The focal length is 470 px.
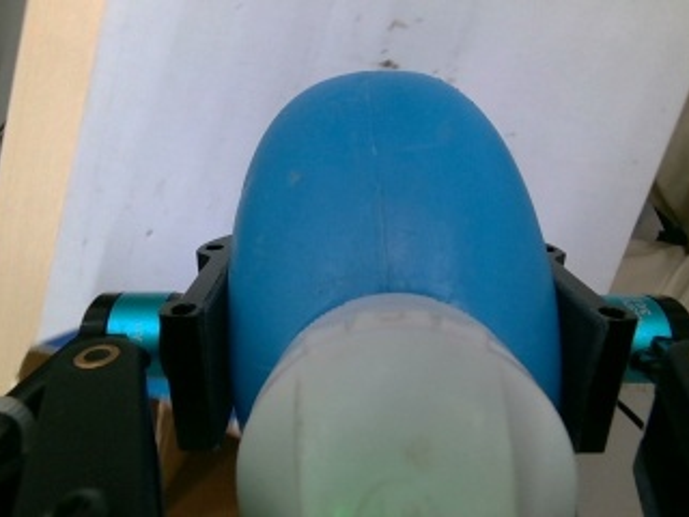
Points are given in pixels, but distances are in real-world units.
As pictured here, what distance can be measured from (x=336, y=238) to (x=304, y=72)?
36.4cm

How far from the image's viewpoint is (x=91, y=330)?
81mm

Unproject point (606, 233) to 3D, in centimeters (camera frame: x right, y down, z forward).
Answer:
(22.0, -2.1, 39.6)

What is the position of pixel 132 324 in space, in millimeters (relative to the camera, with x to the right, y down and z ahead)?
(-38, 12, 82)

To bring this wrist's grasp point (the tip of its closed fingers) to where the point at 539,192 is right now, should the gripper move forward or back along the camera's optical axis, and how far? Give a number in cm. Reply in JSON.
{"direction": "forward", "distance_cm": 28.5}

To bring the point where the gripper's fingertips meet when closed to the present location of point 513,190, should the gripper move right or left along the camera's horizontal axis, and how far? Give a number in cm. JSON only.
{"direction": "right", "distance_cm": 2.5}

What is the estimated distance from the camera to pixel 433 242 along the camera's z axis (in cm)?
8.0

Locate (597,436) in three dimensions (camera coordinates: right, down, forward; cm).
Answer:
(4.6, 3.2, 8.5)

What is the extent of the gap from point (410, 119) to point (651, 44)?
1.293ft

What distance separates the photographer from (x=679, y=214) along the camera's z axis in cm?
54.1

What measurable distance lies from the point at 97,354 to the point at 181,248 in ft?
1.264

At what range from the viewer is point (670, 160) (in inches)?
19.75

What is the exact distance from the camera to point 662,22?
14.66 inches

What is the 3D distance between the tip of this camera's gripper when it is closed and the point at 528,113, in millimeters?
339

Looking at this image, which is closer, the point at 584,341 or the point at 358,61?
the point at 584,341

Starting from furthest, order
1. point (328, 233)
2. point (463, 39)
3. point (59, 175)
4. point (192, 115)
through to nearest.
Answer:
1. point (59, 175)
2. point (192, 115)
3. point (463, 39)
4. point (328, 233)

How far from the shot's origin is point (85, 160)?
0.438 meters

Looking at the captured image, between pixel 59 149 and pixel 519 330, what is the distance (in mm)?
499

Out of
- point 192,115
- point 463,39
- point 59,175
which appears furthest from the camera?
point 59,175

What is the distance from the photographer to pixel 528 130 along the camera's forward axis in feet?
1.287

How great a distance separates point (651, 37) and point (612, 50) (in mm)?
30

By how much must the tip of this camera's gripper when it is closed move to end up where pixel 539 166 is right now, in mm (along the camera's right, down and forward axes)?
(156, -83, 282)

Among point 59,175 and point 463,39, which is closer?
point 463,39

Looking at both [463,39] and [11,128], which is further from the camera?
[11,128]

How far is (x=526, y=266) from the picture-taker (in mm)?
86

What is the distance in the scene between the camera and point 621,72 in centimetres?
38.0

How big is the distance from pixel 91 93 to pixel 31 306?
0.228 meters
